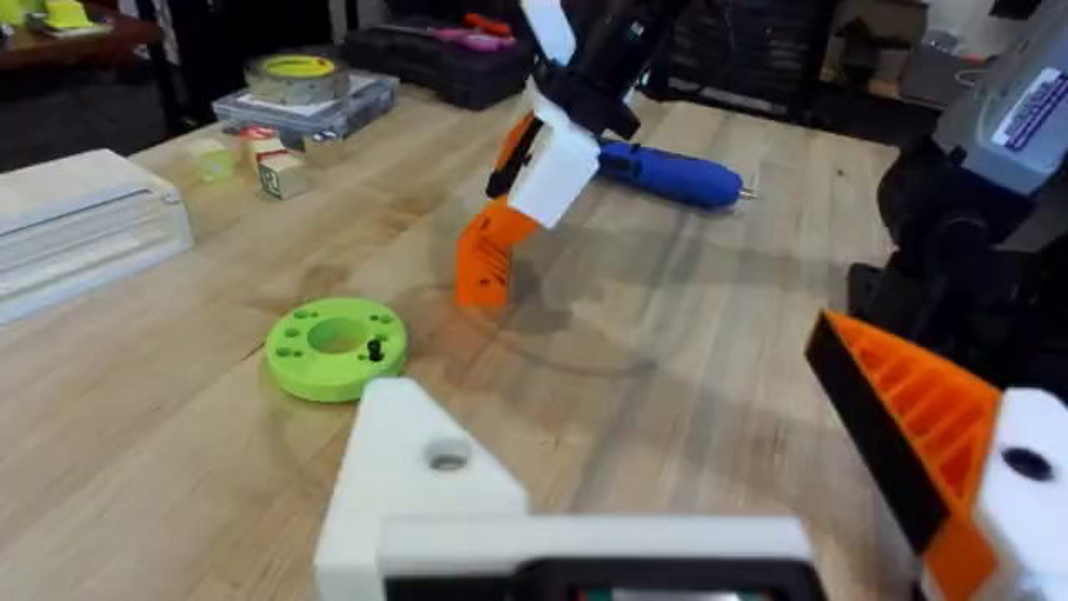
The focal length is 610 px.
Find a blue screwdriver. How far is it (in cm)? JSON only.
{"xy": [695, 182], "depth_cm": 62.2}
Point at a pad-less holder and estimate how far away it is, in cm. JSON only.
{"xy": [339, 339], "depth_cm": 42.0}
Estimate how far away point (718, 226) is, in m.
0.611
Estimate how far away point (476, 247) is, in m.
0.442
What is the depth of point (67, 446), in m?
0.335
